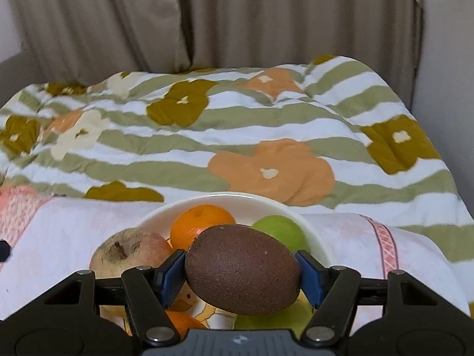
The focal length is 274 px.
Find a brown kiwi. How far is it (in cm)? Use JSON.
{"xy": [242, 269], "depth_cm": 11.3}
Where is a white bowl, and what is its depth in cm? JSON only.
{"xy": [303, 221], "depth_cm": 21.8}
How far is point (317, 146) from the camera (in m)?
0.61
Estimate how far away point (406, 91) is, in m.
1.01
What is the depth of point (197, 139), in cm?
72.1
